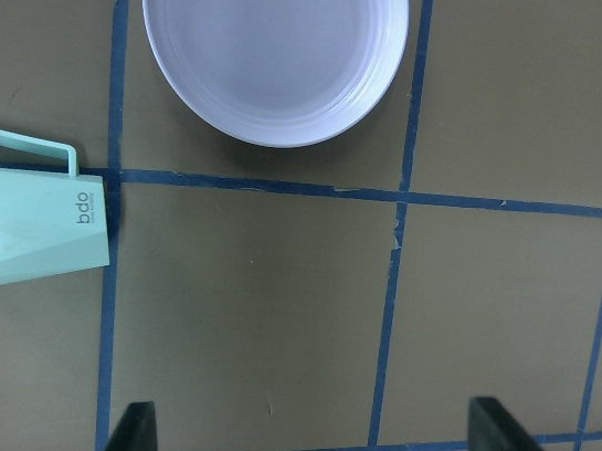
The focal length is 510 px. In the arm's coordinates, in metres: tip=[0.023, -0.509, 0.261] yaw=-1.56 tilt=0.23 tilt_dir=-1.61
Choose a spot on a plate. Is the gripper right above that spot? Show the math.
Plate: at (282, 51)
Spot straight below the gripper: (212, 259)
Offset right in the image ≈ 0.059 m
Offset up in the image ≈ 0.164 m
Image right, in the arm's axes = (cos(yaw), sin(yaw)) = (cos(-1.56), sin(-1.56)) = (0.011, -1.000)
Image up, in the arm's axes = (-sin(yaw), cos(yaw)) = (1.000, 0.011)
Move = offset right × image right + offset up × image up = 0.059 × (0.011, -1.000) + 0.164 × (1.000, 0.011) = (0.165, -0.057) m
New position = tip + move = (0.023, -0.509) + (0.165, -0.057) = (0.188, -0.566) m
Length of the move = √(0.165² + (-0.057)²) = 0.175 m
Lined up (within 0.02 m)? 0.175 ≥ 0.02, so no
